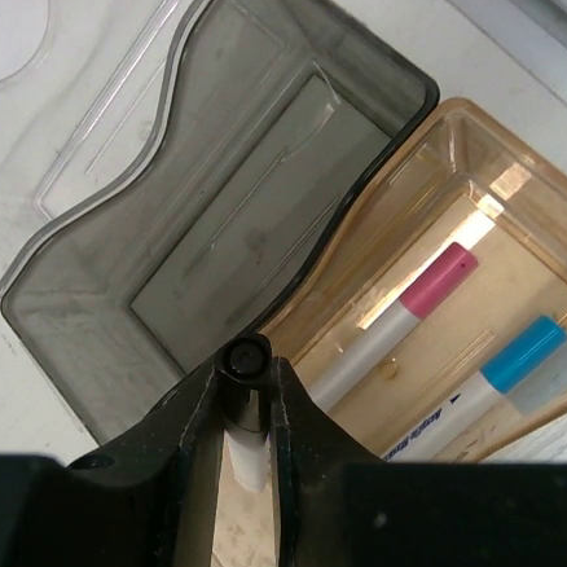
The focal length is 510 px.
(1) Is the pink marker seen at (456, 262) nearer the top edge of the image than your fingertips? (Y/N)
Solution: Y.
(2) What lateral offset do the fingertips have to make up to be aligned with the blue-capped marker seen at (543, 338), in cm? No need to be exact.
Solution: 10 centimetres right.
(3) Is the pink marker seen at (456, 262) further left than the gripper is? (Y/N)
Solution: N.
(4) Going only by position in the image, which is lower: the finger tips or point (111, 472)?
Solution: Point (111, 472).
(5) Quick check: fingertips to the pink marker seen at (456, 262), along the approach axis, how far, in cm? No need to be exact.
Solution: 5 centimetres.
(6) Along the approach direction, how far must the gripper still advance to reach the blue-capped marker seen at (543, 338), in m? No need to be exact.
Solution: 0.02 metres.
